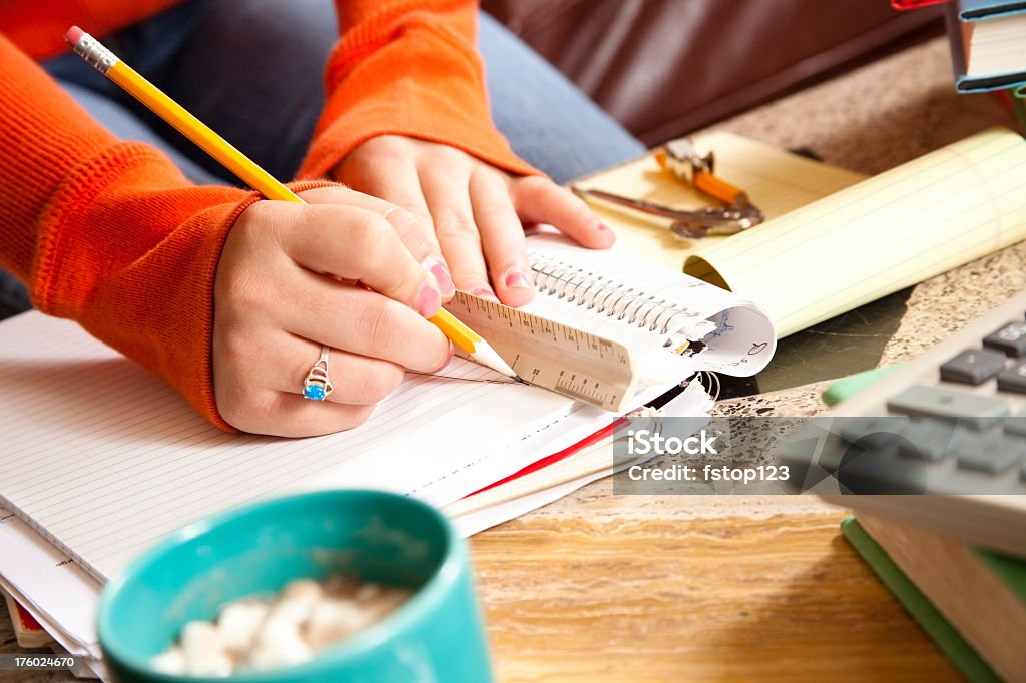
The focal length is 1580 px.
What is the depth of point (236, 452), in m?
0.538
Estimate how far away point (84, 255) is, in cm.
59.9
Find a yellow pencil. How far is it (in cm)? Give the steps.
Position in the image: (243, 167)
Opposite edges: (68, 32), (514, 377)
Apparent size = sqrt((514 - 68)**2 + (377 - 32)**2) = 564 px
True size ~ 19.1 cm
Distance = focal length * true size / apparent size = 1580 * 19.1 / 564 = 53.5 cm
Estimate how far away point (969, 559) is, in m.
0.416
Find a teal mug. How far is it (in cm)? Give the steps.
Position in the image: (306, 555)
Opposite edges: (102, 592), (472, 586)
Apparent size = sqrt((472 - 102)**2 + (592 - 586)**2) = 370 px
True size ~ 8.7 cm
Distance = focal length * true size / apparent size = 1580 * 8.7 / 370 = 37.2 cm
